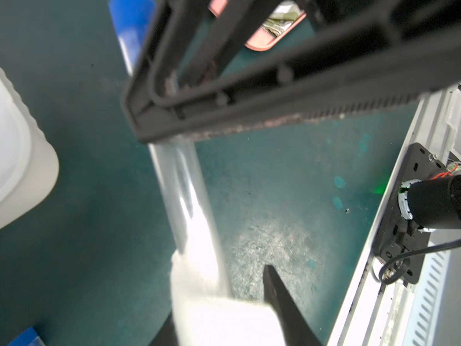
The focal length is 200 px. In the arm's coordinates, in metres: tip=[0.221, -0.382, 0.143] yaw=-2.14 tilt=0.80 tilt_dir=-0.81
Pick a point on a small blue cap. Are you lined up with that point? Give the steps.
Small blue cap: at (26, 337)
Going straight down, the gripper lands at: (234, 280)
Offset right in the image ≈ -0.146 m
Offset up in the image ≈ -0.056 m
Image right, in the arm's axes = (cos(yaw), sin(yaw)) = (cos(-2.14), sin(-2.14)) = (-0.539, -0.842)
Image up, in the arm's axes = (-sin(yaw), cos(yaw)) = (0.842, -0.539)
Move = offset right × image right + offset up × image up = -0.146 × (-0.539, -0.842) + (-0.056) × (0.842, -0.539) = (0.032, 0.153) m
Target = tip + move = (0.221, -0.382) + (0.032, 0.153) = (0.253, -0.229) m
Distance to move = √(0.032² + 0.153²) = 0.156 m
Lined up (within 0.02 m)? 0.156 ≥ 0.02, so no
